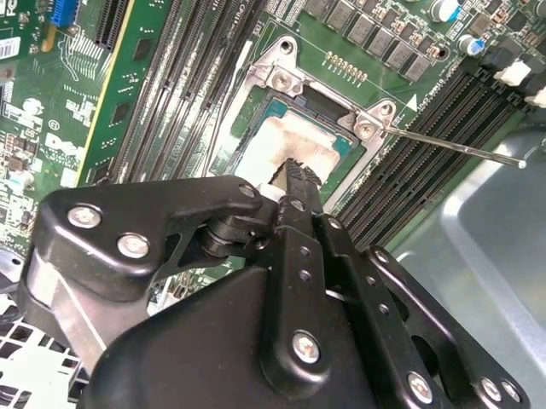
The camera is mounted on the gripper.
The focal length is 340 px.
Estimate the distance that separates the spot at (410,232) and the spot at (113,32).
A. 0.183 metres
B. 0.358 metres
A.
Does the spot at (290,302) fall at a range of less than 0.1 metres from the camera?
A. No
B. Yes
B.
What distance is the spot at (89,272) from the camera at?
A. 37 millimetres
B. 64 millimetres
B.
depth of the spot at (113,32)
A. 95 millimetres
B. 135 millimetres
B.
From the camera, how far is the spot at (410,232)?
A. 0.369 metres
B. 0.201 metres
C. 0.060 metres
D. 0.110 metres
B.
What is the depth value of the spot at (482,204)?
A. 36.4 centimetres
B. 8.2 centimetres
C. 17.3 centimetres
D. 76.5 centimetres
C.
